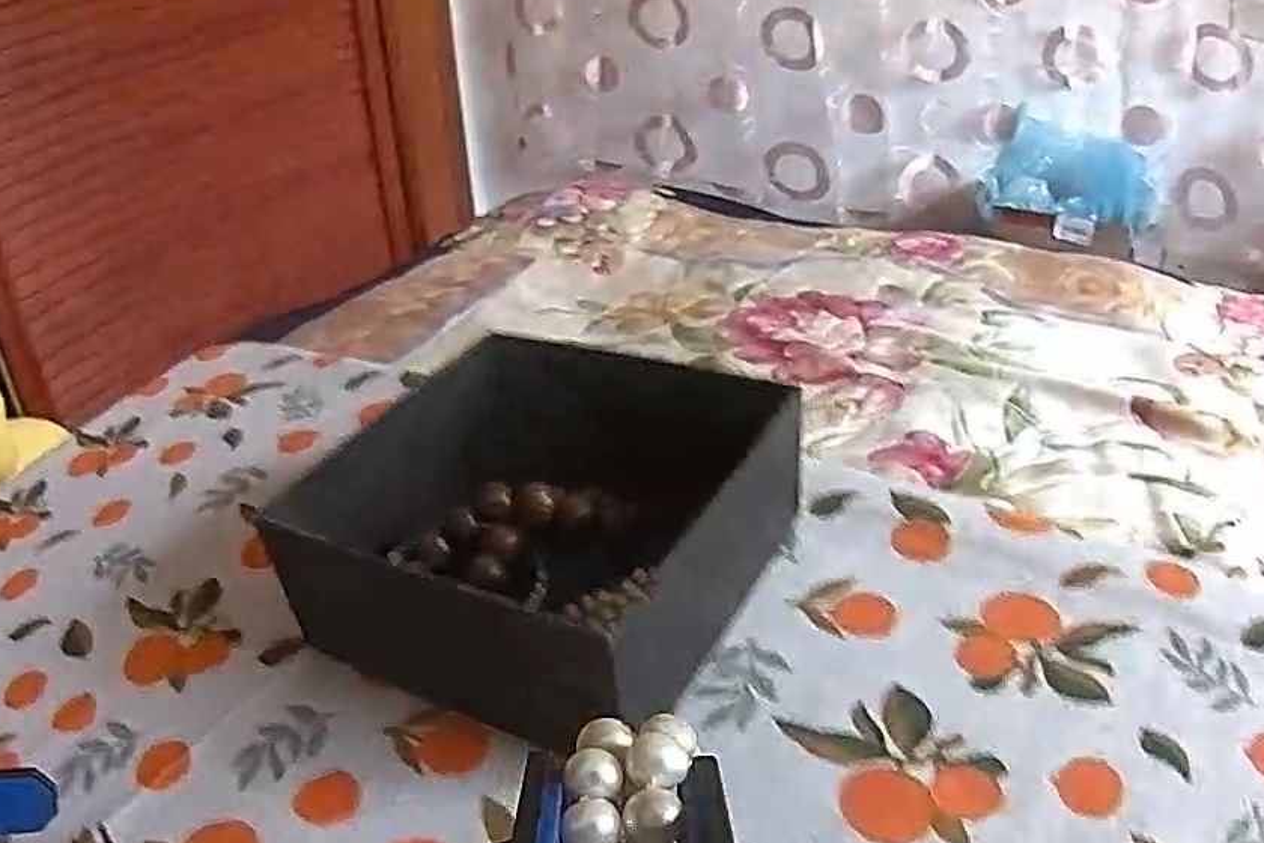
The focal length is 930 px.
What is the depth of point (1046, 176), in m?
1.712
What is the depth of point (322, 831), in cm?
24.4
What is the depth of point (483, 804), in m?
0.249
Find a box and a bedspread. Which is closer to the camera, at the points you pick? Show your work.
Box: pixel (704, 449), depth ≈ 31.8 cm
Bedspread: pixel (1132, 402), depth ≈ 94.1 cm
Compare the depths: 31.8 < 94.1
Answer: box
